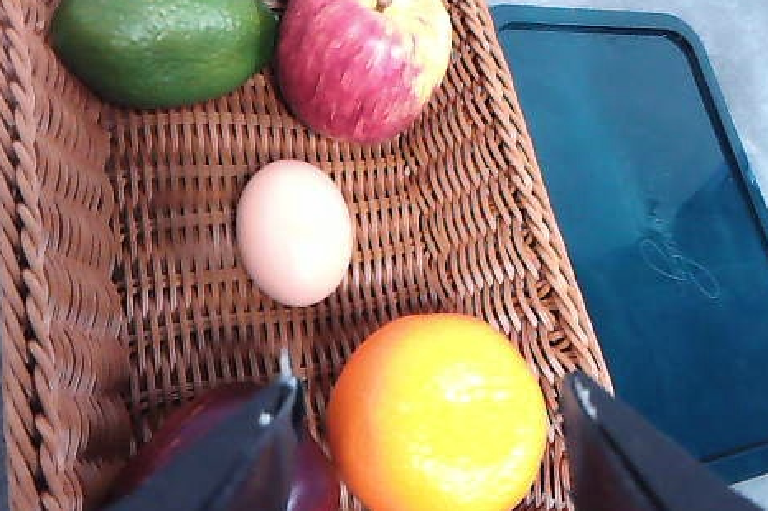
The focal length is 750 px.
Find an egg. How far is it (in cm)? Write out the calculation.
Pixel: (292, 218)
Opposite edges: (295, 160), (295, 305)
Size in pixels = 305 - 160 = 145 px
Physical size ≈ 5.8 cm
Depth = focal length * physical size / size in pixels = 750 * 5.8 / 145 = 30.0 cm
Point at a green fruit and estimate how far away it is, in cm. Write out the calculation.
Pixel: (163, 28)
Opposite edges: (51, 36), (273, 24)
Size in pixels = sqrt((273 - 51)^2 + (36 - 24)^2) = 222 px
Physical size ≈ 8.1 cm
Depth = focal length * physical size / size in pixels = 750 * 8.1 / 222 = 27.4 cm
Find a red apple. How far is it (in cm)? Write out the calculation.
Pixel: (365, 28)
Opposite edges: (285, 13), (434, 87)
Size in pixels = sqrt((434 - 285)^2 + (87 - 13)^2) = 166 px
Physical size ≈ 6.6 cm
Depth = focal length * physical size / size in pixels = 750 * 6.6 / 166 = 29.8 cm
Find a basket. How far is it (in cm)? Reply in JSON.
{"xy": [131, 312], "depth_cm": 27.8}
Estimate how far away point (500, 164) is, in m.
0.318
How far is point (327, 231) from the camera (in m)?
0.281
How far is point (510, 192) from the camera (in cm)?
31.3
